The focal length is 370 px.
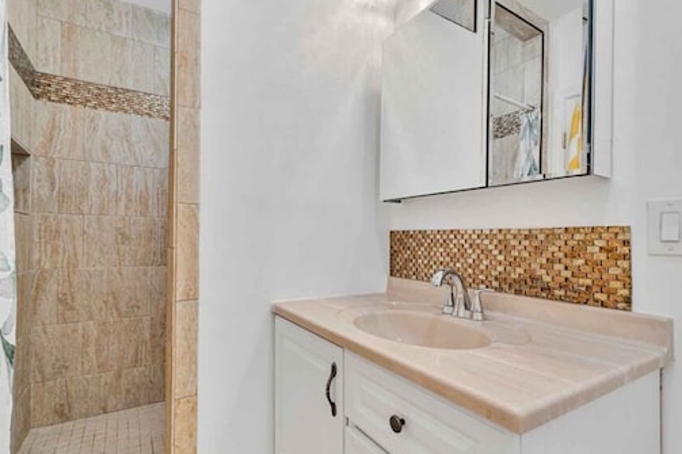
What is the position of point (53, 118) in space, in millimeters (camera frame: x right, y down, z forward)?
(-1664, -627, 2132)

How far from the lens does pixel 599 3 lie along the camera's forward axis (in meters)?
0.92

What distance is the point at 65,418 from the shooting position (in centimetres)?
212

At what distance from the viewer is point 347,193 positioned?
1.50 metres

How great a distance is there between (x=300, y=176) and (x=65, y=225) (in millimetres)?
1665

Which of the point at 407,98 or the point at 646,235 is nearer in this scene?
the point at 646,235

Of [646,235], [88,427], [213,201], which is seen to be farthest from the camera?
[88,427]

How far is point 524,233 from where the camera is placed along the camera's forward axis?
43.2 inches

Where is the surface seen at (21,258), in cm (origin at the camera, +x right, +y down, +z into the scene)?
(-158, 15, 180)

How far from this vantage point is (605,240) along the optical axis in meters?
0.92

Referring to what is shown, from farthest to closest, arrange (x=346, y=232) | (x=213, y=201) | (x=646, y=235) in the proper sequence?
(x=346, y=232) → (x=213, y=201) → (x=646, y=235)

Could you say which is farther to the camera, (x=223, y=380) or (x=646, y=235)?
(x=223, y=380)

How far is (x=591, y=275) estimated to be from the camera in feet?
3.08

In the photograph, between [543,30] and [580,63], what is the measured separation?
16 centimetres

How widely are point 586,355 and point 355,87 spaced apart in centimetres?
122

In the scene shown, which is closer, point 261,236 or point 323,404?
point 323,404

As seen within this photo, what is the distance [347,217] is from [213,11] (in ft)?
2.81

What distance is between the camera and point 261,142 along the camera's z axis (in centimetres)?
131

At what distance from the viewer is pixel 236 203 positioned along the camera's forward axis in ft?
4.15

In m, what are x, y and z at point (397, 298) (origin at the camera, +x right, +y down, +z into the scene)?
(0.24, 0.30, 1.51)

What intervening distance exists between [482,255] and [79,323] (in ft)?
7.54

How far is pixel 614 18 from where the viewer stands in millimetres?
923

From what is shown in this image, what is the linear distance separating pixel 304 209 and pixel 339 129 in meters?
0.36
